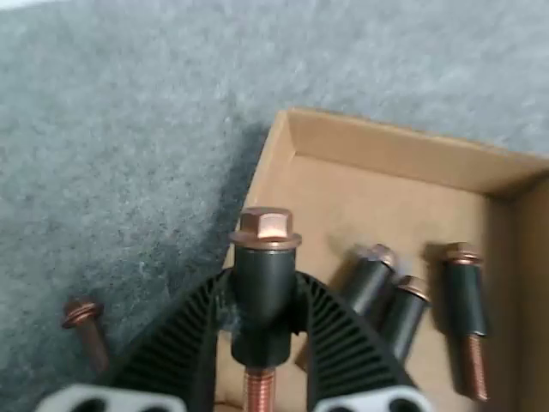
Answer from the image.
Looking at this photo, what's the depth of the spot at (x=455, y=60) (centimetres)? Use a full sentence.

The z-distance from the camera to the spot at (x=455, y=60) is 28.1cm.

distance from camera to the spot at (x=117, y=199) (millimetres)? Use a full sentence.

In this image, the depth of the spot at (x=117, y=199) is roughly 234mm.

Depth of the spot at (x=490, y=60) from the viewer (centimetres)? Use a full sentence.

In this image, the depth of the spot at (x=490, y=60) is roughly 28.1cm.

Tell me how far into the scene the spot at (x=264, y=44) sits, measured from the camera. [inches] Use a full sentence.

From where the picture was taken, the spot at (x=264, y=44) is about 11.5in away.

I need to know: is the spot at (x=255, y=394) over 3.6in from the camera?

yes

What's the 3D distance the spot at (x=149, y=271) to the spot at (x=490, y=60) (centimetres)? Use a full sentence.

The straight-line distance between the spot at (x=149, y=271) and the spot at (x=490, y=60) is 27.3cm.

